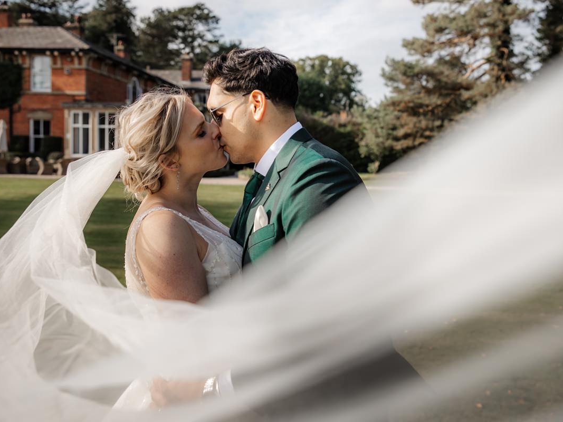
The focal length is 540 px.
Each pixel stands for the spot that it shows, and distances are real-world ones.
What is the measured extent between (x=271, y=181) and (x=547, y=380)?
355 centimetres

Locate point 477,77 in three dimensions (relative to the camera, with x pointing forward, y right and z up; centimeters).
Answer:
(3078, 1109, 756)

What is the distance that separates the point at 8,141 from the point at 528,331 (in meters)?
32.1

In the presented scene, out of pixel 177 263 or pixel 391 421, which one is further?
pixel 391 421

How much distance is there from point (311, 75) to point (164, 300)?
74.9 meters

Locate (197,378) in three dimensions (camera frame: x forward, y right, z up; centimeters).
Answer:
(234, -36, -72)

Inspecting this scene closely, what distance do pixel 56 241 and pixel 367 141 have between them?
34367 millimetres

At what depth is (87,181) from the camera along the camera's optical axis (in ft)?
10.0

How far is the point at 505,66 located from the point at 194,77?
101 ft

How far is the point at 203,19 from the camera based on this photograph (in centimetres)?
7203

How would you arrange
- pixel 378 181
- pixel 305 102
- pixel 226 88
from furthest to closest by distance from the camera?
pixel 305 102 → pixel 378 181 → pixel 226 88

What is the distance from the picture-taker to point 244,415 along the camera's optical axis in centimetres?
230

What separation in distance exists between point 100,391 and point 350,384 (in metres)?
1.21

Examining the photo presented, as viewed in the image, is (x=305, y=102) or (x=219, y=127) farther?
(x=305, y=102)

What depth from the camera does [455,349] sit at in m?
5.54

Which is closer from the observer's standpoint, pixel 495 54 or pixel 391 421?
pixel 391 421

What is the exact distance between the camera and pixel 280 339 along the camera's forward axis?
7.33 feet

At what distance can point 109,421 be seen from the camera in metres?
2.59

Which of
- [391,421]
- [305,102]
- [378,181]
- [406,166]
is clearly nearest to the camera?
[391,421]

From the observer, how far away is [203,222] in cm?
306

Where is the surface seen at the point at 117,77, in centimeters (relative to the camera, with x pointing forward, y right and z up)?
(3621, -1094, 895)

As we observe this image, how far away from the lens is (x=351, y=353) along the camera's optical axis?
92.8 inches

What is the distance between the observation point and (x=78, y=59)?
31.7 metres
